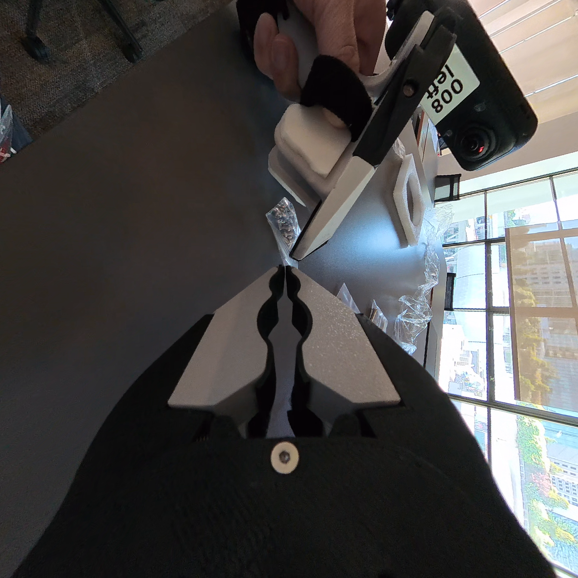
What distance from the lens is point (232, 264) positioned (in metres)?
0.148

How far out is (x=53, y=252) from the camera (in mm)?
88

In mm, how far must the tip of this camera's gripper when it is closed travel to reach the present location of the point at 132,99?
109

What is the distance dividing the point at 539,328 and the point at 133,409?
4131 mm

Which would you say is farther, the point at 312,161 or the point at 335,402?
the point at 312,161

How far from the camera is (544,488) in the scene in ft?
7.405

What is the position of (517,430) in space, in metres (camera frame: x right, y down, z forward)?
(2.396, 1.490, 2.545)

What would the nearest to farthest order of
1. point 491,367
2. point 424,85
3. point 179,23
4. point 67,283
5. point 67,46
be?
point 67,283 → point 424,85 → point 67,46 → point 179,23 → point 491,367

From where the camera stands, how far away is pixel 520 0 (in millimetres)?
4618

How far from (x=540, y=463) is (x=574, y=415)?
0.574 metres

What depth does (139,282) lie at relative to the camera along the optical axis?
109 millimetres

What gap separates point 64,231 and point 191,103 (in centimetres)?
9.4

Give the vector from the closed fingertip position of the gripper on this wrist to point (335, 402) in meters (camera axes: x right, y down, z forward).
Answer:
(0.014, 0.044, -0.087)

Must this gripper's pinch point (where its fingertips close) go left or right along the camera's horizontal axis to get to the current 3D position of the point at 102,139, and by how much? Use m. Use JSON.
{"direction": "left", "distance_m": 0.075}

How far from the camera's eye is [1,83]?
798 millimetres

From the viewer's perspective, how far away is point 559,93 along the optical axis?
420.4cm

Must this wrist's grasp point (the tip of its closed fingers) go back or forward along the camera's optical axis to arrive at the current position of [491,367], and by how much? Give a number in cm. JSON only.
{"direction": "forward", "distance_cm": 279.4}

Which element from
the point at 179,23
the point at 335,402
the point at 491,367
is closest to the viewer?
the point at 335,402

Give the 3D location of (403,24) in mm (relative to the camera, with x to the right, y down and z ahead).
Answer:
(73, -167, 154)

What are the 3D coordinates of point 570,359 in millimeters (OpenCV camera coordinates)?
(3001, 753, 2587)

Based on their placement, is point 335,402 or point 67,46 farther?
point 67,46

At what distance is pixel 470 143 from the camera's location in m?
0.174

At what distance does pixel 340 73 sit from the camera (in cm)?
11.9

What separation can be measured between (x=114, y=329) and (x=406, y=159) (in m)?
0.486

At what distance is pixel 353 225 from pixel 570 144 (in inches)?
220.31

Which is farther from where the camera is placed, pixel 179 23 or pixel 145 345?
pixel 179 23
